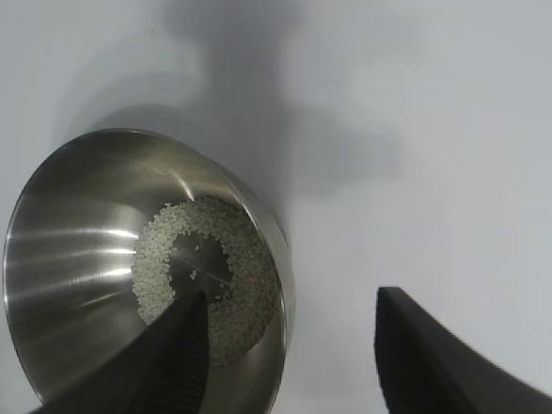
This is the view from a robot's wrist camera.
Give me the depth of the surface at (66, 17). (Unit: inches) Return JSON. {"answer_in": 15.7}
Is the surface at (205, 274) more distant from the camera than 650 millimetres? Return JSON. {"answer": false}
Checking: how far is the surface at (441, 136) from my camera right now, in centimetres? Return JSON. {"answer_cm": 30.3}
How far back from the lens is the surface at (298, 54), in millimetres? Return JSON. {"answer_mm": 333}
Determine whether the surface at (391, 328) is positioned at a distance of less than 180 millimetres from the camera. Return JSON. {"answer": true}
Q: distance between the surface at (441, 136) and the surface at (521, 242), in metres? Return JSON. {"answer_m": 0.079}
